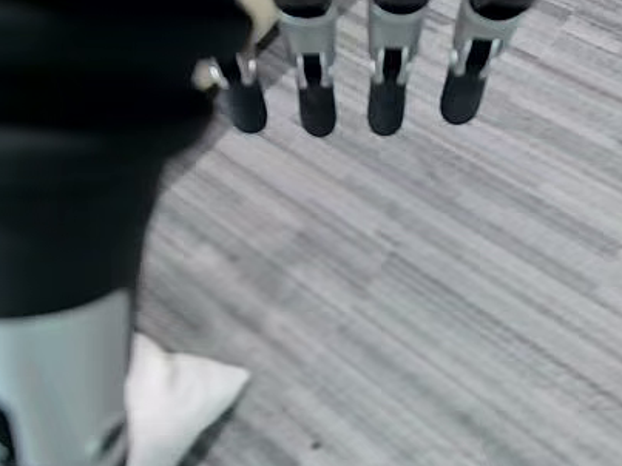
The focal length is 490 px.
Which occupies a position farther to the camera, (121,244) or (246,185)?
(246,185)

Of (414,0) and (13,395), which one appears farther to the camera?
(414,0)

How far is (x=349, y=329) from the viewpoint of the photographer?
61.7 centimetres

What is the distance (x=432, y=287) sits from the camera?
2.034 feet

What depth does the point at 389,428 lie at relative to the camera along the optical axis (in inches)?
22.10

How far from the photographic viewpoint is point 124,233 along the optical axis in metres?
0.064

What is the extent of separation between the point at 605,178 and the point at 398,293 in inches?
13.08

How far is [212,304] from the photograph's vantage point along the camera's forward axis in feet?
2.187

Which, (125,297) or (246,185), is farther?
(246,185)

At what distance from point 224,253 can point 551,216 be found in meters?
0.452

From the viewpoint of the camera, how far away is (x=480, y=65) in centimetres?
13.5

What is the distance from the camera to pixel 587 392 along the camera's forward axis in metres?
0.534

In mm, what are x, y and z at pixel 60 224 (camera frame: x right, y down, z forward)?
(-28, -1, 59)

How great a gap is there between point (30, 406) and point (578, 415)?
23.44 inches

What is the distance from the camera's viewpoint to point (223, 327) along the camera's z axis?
64.9cm

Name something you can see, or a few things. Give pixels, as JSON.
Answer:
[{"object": "white cushion", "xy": [182, 389]}]

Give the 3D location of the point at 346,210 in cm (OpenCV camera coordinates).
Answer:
(5.1, -3.2, 68.9)
